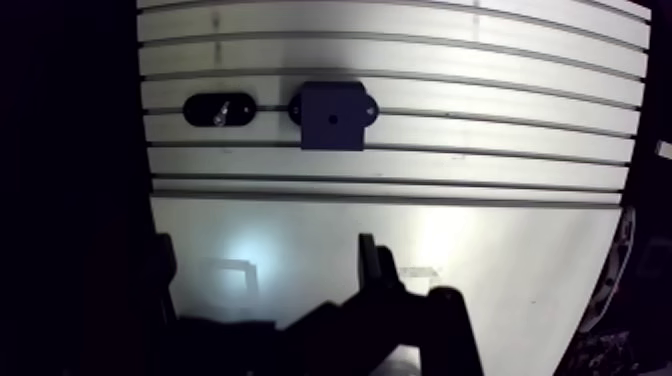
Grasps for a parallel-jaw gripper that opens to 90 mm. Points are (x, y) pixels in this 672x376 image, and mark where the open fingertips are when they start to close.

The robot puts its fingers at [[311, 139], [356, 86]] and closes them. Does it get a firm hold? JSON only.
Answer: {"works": false, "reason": "too_narrow"}

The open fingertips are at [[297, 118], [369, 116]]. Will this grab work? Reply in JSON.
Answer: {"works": true}

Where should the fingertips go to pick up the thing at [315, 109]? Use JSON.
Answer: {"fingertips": [[297, 114], [370, 115]]}

